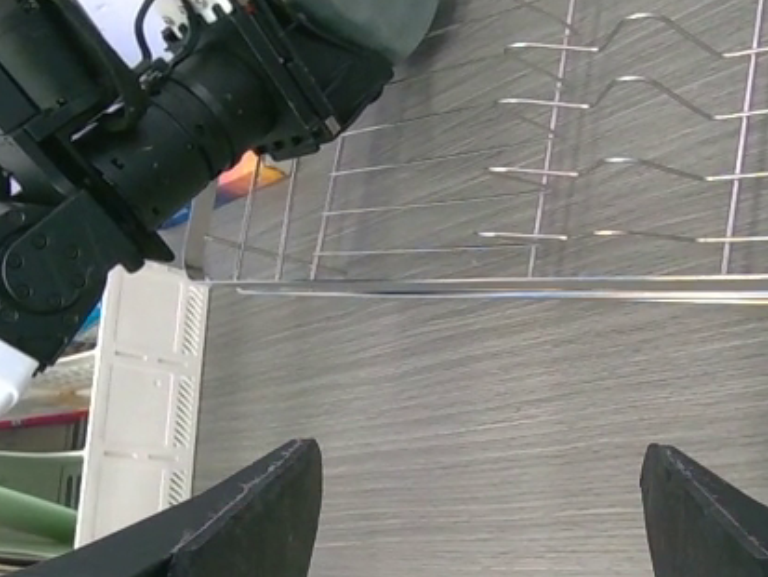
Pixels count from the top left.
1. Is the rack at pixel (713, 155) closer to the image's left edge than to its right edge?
No
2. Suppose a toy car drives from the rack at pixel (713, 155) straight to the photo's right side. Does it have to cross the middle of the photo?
No
